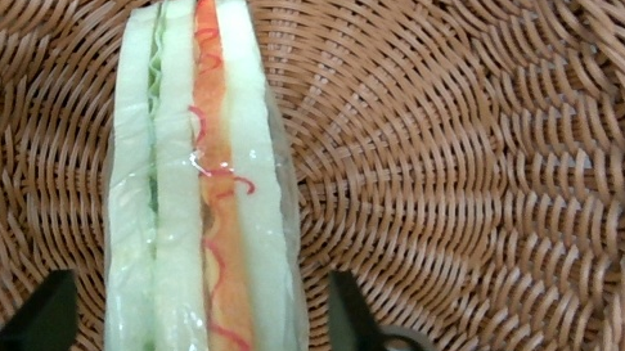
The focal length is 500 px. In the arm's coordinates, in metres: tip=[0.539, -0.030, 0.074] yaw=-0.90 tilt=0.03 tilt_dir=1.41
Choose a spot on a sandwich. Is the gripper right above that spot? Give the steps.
Sandwich: pixel (201, 235)
Where the gripper would land: (205, 285)
Offset right in the image ≈ 0.002 m
Offset up in the image ≈ 0.028 m
Image right, in the arm's axes = (cos(yaw), sin(yaw)) = (cos(-0.90), sin(-0.90)) = (0.622, -0.783)
Image up, in the arm's axes = (-sin(yaw), cos(yaw)) = (0.783, 0.622)
Move = offset right · image right + offset up · image up = 0.002 · (0.622, -0.783) + 0.028 · (0.783, 0.622) = (0.023, 0.016) m
Goal = tip + move = (0.539, -0.030) + (0.023, 0.016) = (0.562, -0.014) m
Length of the move = √(0.023² + 0.016²) = 0.028 m
Lined up (within 0.02 m)? 0.028 ≥ 0.02, so no
